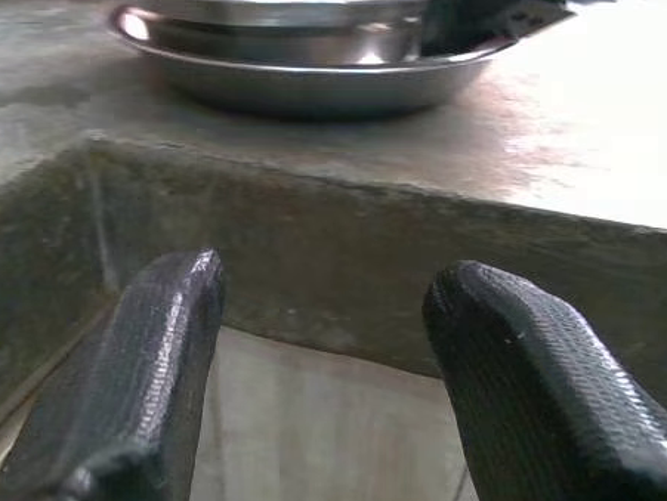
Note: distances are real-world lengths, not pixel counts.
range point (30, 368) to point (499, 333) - 0.19 m
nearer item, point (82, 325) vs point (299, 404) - point (82, 325)
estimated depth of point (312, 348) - 0.24 m
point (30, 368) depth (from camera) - 0.21 m
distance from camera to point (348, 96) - 0.21 m
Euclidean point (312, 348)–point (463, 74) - 0.12 m
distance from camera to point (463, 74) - 0.23 m
